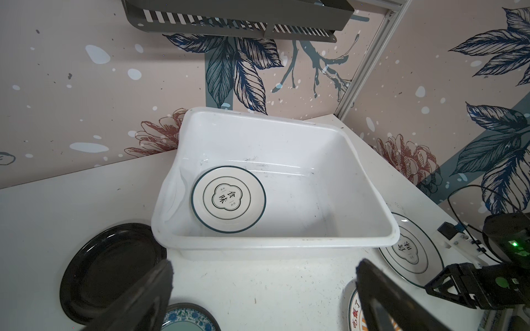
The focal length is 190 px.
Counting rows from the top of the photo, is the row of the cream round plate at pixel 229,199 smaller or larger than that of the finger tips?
smaller
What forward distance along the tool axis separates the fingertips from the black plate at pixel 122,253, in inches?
approx. 7.1in
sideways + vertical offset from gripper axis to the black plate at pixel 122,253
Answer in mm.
260mm to the left / 210mm down
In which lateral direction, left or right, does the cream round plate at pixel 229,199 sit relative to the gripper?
left
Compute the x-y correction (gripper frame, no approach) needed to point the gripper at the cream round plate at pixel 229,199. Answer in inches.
3.2in to the left / 7.9in down
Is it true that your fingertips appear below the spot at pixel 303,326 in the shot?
no
